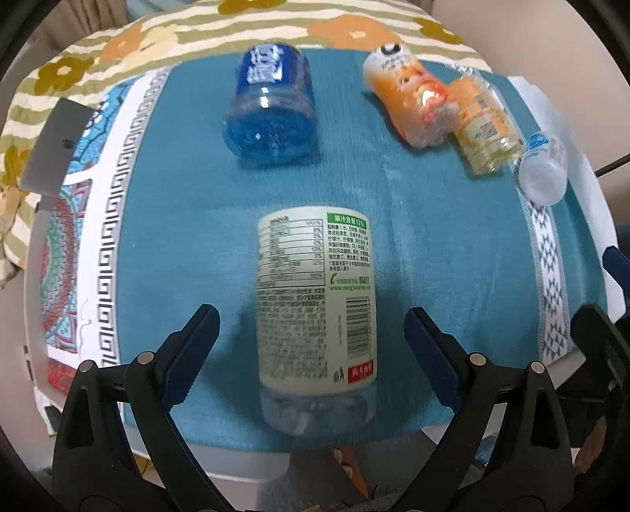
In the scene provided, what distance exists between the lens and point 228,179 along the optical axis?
17.6cm

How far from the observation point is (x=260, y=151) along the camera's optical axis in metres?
0.161

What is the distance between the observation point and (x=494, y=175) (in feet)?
0.621

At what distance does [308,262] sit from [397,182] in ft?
0.388

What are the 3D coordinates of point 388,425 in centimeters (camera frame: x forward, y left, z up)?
(13.2, -5.5, -13.2)

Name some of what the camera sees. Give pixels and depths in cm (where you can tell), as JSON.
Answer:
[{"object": "laptop", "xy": [54, 145]}, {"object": "teal cloth", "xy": [452, 275], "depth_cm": 16.3}]

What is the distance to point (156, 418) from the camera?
0.130ft

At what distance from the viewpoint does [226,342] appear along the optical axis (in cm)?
14.7

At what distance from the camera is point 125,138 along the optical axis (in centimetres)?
18.6

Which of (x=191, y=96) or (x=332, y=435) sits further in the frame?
(x=191, y=96)

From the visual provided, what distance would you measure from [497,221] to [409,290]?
0.383 ft

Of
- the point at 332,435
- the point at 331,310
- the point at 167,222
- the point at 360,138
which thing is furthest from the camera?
the point at 360,138

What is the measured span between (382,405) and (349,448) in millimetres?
43

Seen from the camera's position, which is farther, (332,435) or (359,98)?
(359,98)

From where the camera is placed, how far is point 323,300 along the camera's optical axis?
0.317ft

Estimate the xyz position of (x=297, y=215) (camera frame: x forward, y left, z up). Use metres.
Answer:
(0.104, 0.006, 0.012)

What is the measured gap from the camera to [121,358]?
135mm

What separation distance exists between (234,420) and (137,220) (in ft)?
0.570
